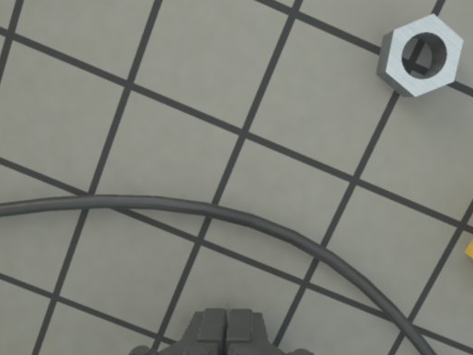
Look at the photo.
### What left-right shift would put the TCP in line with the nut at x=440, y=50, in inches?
right: 2.4

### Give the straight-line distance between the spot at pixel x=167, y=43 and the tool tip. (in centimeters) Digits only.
9.8

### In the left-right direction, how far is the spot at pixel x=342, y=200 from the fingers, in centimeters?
right: 3.7

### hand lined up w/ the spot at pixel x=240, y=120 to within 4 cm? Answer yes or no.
no

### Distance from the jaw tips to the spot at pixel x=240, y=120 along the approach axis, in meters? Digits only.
0.005

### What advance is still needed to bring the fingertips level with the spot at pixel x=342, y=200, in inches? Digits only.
0.2

